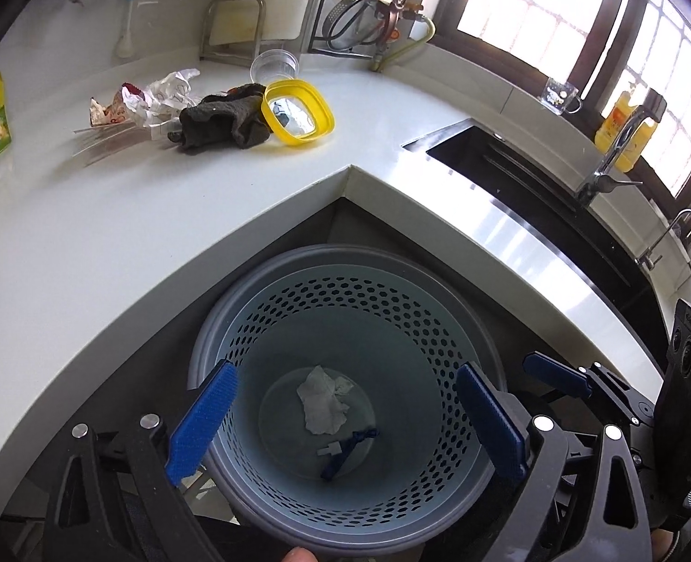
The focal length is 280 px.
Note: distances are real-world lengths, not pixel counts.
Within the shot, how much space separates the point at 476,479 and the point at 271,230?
25.2cm

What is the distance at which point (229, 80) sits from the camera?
358mm

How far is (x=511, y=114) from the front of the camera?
543 millimetres

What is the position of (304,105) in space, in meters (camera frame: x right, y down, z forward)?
(-0.043, -0.181, 0.249)

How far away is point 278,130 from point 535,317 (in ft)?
0.946

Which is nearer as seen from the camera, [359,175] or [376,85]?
[359,175]

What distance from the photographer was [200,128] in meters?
0.177

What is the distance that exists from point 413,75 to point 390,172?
609 millimetres

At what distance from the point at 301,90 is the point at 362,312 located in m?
0.260

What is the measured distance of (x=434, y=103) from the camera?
538mm

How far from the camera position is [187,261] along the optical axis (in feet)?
0.455

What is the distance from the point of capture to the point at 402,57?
1.975 ft

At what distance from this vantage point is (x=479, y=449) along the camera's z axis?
195 mm

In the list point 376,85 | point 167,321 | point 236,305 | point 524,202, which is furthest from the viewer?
point 524,202

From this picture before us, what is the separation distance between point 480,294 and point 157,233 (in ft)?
0.901

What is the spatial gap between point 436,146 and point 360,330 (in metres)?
0.268

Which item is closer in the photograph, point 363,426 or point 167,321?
point 167,321

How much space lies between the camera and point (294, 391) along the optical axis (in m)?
0.409

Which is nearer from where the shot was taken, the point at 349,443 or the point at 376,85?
the point at 349,443

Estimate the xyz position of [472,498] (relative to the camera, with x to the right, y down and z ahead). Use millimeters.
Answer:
(96, 165, 152)

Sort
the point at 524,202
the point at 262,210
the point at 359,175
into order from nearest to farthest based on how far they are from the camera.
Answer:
1. the point at 262,210
2. the point at 359,175
3. the point at 524,202

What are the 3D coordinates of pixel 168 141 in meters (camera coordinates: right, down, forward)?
(-0.170, -0.134, 0.208)

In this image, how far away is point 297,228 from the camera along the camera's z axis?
24.3 centimetres
